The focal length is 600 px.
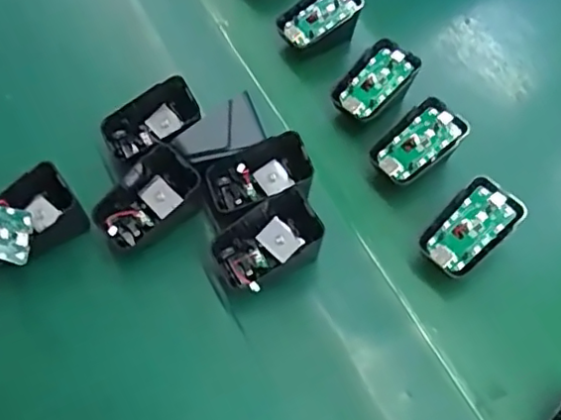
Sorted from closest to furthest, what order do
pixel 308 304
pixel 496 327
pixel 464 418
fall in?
pixel 464 418 < pixel 308 304 < pixel 496 327

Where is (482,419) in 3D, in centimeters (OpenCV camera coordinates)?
(12.2, 12.6, 34.8)

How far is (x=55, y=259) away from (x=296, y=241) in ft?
0.530

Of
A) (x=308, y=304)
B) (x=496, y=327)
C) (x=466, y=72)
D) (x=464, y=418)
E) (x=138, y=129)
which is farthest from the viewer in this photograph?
(x=496, y=327)

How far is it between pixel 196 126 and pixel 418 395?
8.90 inches

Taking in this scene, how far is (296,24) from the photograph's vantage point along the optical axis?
52.0 centimetres

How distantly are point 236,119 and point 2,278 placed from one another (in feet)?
0.610

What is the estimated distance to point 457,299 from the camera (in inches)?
29.09

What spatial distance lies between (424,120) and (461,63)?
12.1 cm

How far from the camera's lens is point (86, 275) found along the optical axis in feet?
1.319

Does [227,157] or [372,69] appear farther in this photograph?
[372,69]

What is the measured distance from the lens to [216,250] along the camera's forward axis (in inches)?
15.35

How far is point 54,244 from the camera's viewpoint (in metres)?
0.399

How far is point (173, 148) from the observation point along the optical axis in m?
0.400

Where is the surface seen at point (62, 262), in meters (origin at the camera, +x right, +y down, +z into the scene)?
(-0.144, 0.035, 0.404)

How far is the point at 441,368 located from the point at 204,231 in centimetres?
17.9

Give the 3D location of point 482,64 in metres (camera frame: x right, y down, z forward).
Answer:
(0.180, -0.129, 0.533)

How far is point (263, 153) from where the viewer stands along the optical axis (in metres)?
0.417

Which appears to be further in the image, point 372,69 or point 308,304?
point 372,69

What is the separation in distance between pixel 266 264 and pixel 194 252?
52 millimetres

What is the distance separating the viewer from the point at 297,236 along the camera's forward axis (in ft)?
1.263

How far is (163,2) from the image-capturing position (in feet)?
2.087

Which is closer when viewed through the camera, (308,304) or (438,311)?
(308,304)
